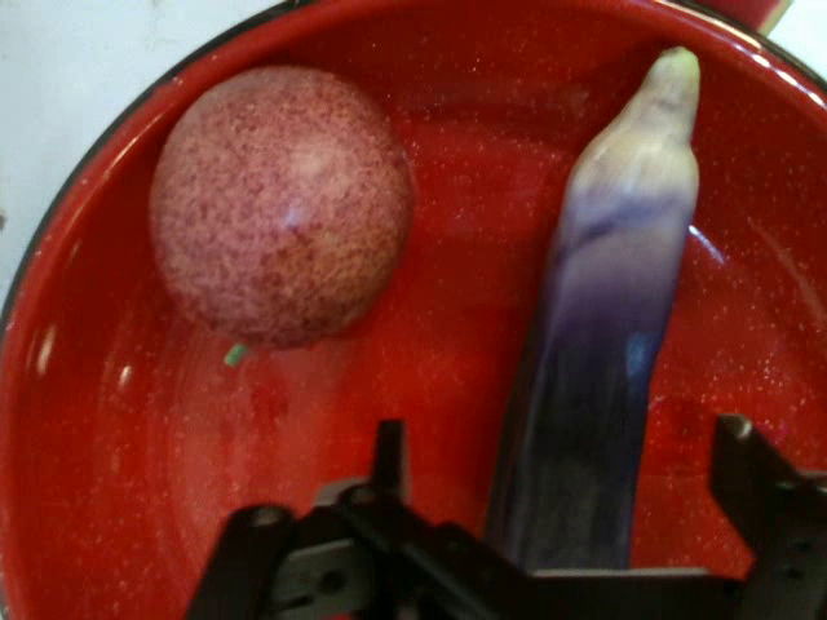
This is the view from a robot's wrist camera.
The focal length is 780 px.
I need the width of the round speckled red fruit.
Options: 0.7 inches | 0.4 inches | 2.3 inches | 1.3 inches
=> 2.3 inches
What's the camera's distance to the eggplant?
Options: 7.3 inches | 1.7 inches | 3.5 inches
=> 7.3 inches
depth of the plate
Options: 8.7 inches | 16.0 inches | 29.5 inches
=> 8.7 inches
